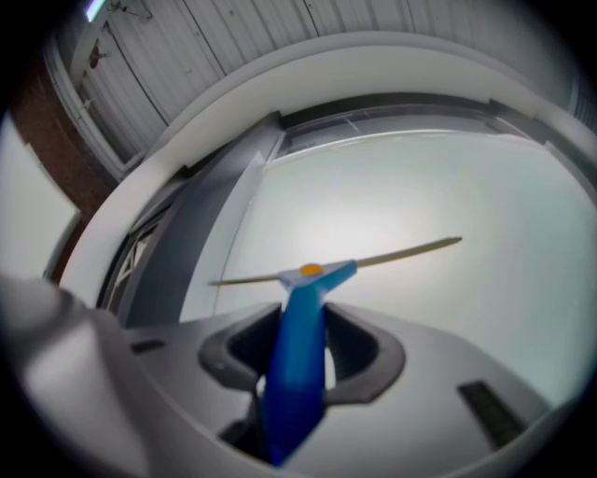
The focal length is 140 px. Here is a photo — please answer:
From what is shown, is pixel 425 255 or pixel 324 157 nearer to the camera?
pixel 425 255

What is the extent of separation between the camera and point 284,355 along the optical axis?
0.225 feet

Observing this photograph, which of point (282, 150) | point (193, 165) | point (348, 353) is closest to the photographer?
point (348, 353)

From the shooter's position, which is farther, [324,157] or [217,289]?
[324,157]

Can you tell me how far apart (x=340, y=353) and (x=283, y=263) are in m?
0.142

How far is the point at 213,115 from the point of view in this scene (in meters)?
0.678

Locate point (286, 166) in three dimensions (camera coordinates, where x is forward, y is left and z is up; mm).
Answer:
(394, 43, 204)

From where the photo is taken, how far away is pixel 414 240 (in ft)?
0.501

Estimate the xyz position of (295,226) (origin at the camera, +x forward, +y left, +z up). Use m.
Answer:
(0.238, 0.010, 0.015)

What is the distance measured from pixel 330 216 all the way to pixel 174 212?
248 mm

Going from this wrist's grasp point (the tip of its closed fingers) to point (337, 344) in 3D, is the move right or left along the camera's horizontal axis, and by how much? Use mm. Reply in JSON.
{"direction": "right", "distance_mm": 31}

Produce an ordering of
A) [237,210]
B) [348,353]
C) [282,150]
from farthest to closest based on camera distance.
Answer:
[282,150], [237,210], [348,353]

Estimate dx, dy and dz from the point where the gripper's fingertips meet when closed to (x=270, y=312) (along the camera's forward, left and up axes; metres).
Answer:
(-0.024, 0.013, 0.004)

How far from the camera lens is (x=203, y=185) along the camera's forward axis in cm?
21.3

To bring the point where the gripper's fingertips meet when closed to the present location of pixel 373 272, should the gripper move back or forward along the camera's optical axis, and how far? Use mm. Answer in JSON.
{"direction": "forward", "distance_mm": 45}

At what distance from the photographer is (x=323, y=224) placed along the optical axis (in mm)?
219

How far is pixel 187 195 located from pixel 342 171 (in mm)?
306

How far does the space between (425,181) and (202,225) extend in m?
0.397

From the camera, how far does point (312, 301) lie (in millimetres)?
97

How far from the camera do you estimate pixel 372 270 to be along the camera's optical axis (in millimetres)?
153

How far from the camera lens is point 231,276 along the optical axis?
8.66 inches

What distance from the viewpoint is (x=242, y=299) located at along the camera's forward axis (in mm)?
189

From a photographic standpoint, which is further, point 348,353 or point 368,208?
point 368,208

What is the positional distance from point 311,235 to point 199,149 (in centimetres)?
126.3

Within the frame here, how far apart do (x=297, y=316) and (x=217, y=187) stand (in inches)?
10.63

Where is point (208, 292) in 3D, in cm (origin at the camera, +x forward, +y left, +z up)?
(19.0, 14.7, -9.2)

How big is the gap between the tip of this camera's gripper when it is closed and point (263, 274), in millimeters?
107
